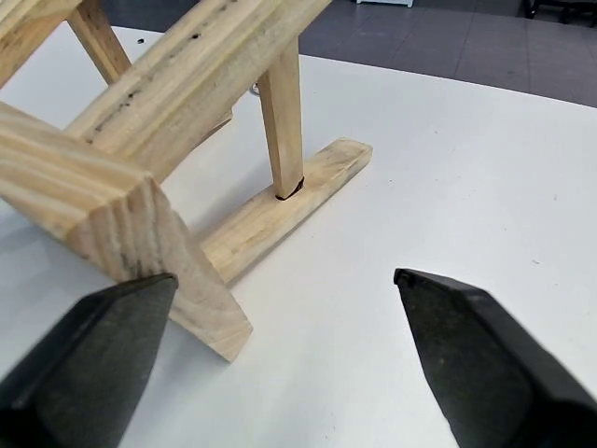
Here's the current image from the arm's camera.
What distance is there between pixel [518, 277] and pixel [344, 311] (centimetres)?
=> 12.8
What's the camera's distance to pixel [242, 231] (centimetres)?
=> 22.3
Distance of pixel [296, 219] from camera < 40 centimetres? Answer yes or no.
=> yes
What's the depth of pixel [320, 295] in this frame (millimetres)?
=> 208
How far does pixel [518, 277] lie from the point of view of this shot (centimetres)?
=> 20.4
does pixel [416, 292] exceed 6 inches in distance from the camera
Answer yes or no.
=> no
